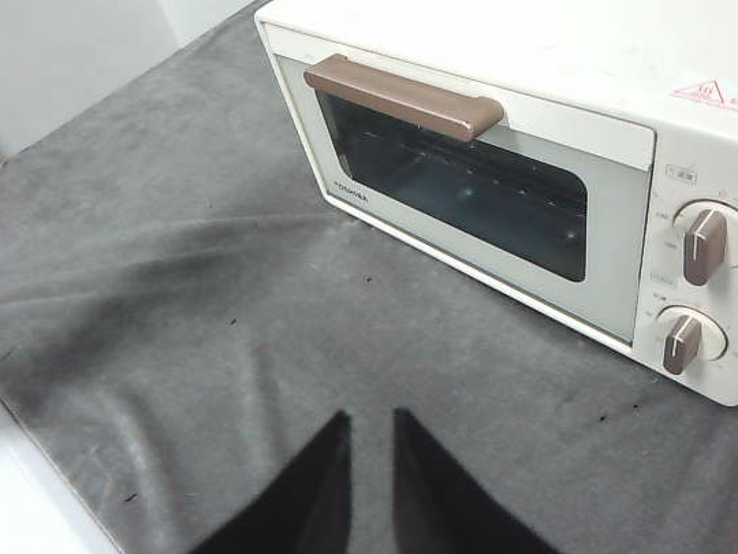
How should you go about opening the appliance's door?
Grip the brown handle along the top of the door and pull it gently outward and down.
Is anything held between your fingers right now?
No, my fingers are apart with nothing held between them.
Tell me how far into the scene the oven at (563, 38) sits, measured from the camera. Give it in centimeters. Digits only.
32.1
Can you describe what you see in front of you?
A white toaster oven with a brown handle and two brown knobs sits on a wrinkled grey cloth. Its glass door is closed, and a few small dark specks are scattered on the cloth. Two dark gripper fingers show at the bottom of the view.
What's nearer the camera in this picture, the point at (440, 116) or the point at (499, 467)?
point at (440, 116)
